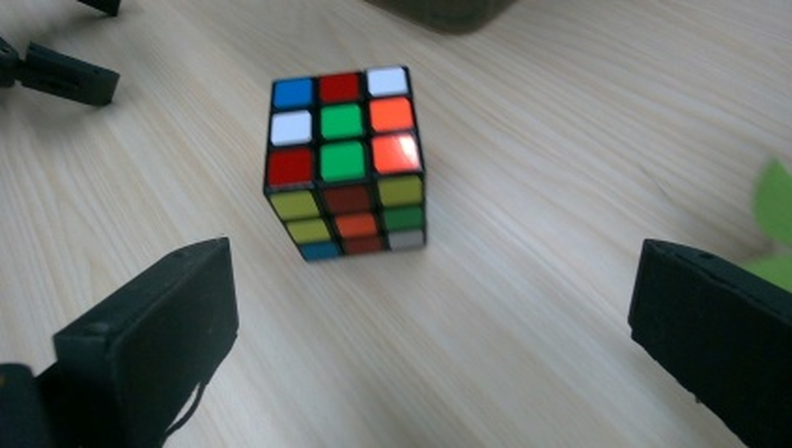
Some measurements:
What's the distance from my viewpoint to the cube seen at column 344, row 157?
Roughly 0.140 m.
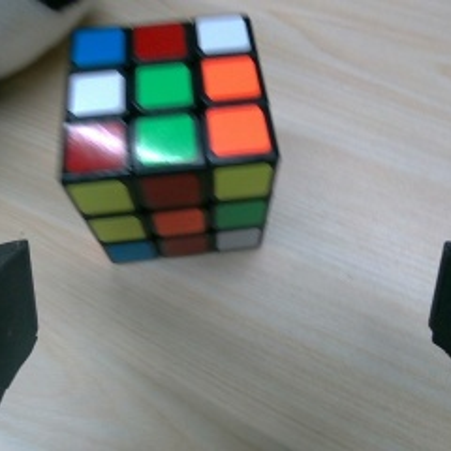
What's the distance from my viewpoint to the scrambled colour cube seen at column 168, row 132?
Roughly 0.108 m.
